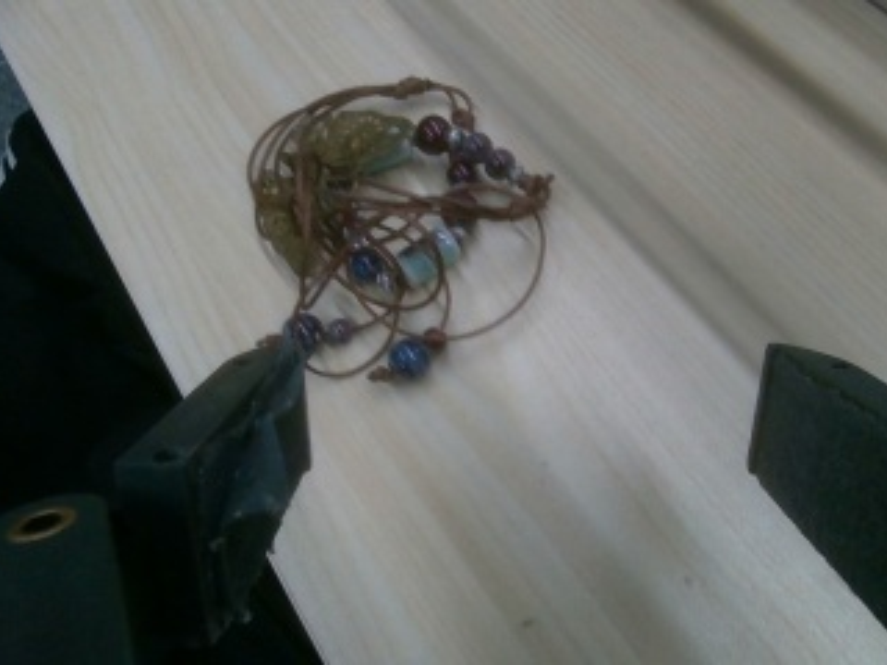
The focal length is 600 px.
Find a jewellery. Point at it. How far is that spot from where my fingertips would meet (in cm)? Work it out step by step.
Where the fingertips would meet: at (520, 378), depth ~ 11.2 cm
Jewellery: at (370, 239), depth ~ 14.2 cm
Forward = object depth - fingertip depth = 14.2 - 11.2 = 3.0 cm
Right of the fingertips ~ -3.3 cm
Down from the fingertips ~ -3.1 cm
Distance = sqrt(forward**2 + right**2 + down**2) = sqrt(3.0**2 + (-3.3)**2 + (-3.1)**2) = 5.4 cm
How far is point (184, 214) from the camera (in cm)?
16.3
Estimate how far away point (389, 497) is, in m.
0.133
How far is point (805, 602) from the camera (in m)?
0.123
